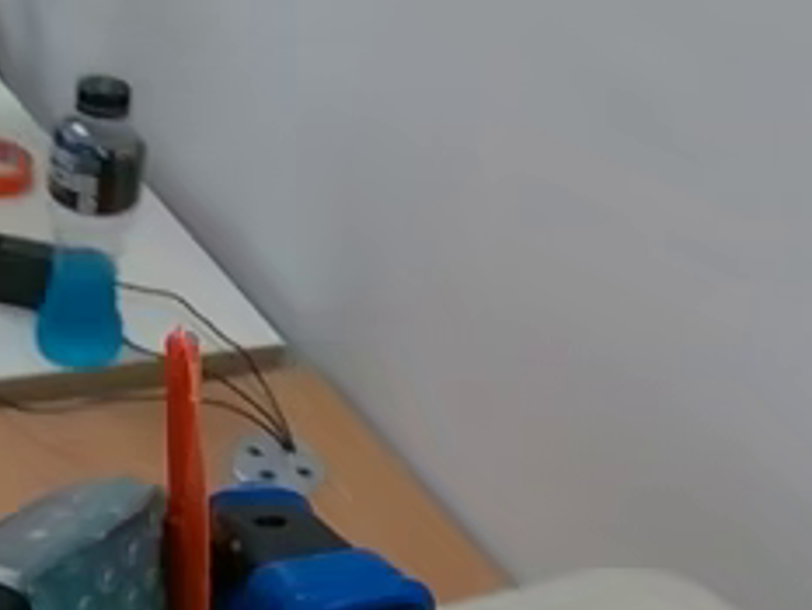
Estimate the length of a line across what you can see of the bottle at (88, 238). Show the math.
True size ≈ 23.1 cm
Edges: (73, 367), (108, 76)
Size in pixels = sqrt((108 - 73)^2 + (367 - 76)^2) = 293 px
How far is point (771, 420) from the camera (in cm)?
75.4
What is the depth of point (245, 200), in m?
1.214
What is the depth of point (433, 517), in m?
1.022
